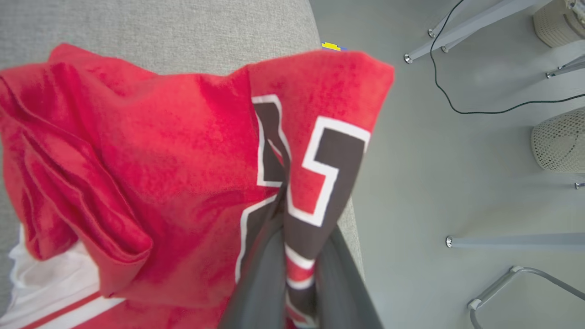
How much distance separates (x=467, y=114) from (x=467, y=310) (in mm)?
906

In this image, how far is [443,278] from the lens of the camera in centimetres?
88.5

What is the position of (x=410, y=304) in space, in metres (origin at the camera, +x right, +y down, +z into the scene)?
(0.444, 0.519, 0.815)

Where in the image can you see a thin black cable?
(456, 109)

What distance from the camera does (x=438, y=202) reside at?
0.932 m

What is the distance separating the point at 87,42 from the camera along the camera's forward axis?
0.153 metres

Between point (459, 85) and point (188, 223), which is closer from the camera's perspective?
point (188, 223)

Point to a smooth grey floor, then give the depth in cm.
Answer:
[411, 183], 89.4 cm

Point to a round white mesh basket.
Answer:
(557,141)

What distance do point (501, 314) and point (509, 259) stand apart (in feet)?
0.804

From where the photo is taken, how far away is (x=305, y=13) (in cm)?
24.6

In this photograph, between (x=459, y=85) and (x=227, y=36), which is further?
(x=459, y=85)

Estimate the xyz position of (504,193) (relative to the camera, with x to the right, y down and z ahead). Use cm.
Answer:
(104.2, 13.8, 105.3)

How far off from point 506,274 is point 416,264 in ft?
1.988

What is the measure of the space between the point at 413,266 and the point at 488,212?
0.507 metres

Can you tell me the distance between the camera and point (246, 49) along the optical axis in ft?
0.667

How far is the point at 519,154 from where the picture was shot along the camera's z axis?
1142 millimetres

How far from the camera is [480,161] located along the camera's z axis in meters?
1.042

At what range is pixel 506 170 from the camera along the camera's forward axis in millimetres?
1087

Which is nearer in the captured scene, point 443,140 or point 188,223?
point 188,223
